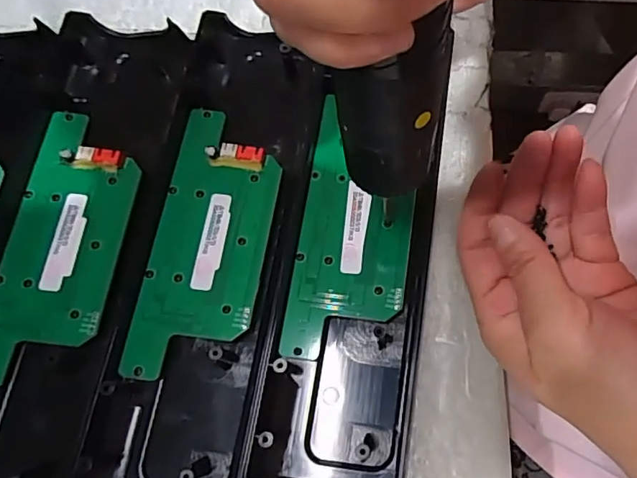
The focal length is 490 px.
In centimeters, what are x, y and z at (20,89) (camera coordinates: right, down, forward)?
(-15.9, -8.0, 30.0)

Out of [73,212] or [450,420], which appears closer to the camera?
[450,420]

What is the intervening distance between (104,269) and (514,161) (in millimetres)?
196

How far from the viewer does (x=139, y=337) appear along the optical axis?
24.1cm

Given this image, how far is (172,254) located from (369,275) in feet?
0.318

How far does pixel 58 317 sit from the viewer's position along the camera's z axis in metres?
0.249

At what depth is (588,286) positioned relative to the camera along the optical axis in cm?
19.5

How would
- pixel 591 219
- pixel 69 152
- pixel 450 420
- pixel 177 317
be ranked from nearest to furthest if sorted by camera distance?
1. pixel 591 219
2. pixel 450 420
3. pixel 177 317
4. pixel 69 152

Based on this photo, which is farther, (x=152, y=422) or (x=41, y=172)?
(x=41, y=172)

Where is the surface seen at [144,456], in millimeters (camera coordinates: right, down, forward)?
(-75, 97, 229)

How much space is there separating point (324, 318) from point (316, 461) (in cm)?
6.4

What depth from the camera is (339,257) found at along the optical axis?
9.50 inches

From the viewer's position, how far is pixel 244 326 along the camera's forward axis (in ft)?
0.778

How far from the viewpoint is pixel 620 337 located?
15.9 cm

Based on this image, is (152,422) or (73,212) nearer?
(152,422)

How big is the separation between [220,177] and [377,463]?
159mm

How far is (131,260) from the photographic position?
0.838 ft

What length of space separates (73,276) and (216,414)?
9.5 cm

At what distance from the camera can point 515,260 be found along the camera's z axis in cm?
19.0

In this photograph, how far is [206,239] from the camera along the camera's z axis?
253 mm

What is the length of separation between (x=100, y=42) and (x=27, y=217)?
0.104 m

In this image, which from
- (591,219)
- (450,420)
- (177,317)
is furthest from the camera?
(177,317)

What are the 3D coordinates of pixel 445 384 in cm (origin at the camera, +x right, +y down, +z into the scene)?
(6.1, 6.9, 22.4)
